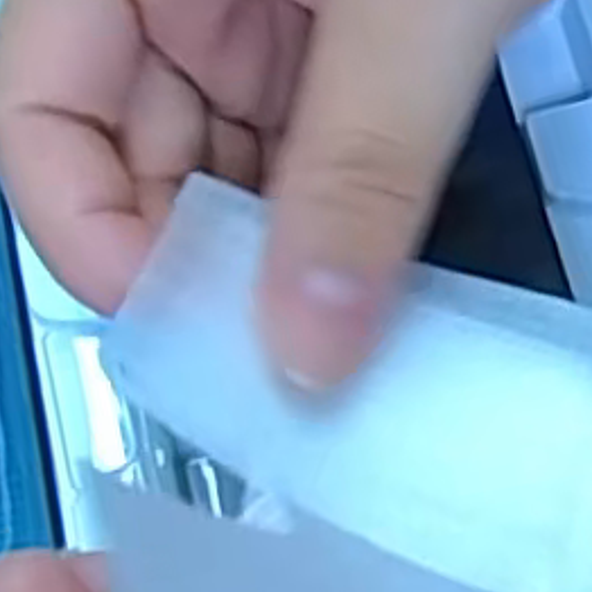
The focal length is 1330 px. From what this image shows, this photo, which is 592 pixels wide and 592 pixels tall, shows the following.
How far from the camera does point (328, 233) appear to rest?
6.71 inches

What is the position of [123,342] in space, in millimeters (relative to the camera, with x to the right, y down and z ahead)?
(-22, 6, 164)

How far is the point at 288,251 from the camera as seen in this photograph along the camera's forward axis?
0.171 m

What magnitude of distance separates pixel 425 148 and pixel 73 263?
5.0 centimetres

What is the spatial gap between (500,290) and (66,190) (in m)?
0.062

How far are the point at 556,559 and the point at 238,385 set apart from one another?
4.5 cm

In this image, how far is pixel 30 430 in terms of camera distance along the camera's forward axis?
9.94 inches

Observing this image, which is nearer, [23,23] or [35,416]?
[23,23]

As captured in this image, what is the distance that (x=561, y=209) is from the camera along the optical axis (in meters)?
0.266

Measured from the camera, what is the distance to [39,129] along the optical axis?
0.584 feet

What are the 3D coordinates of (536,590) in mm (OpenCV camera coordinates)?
(29, 36, 163)

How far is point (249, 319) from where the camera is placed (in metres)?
0.178

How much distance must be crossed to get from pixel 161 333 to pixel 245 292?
1.6 centimetres

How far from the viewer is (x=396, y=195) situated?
0.559 ft

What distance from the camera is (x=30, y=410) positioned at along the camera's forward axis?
253mm

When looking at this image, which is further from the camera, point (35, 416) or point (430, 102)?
point (35, 416)

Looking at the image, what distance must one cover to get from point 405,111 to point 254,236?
3.2cm

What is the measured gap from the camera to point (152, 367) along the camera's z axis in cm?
16.6

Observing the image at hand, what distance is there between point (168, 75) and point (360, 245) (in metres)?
0.047

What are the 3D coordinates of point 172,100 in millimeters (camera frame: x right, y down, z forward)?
(-19, -29, 199)
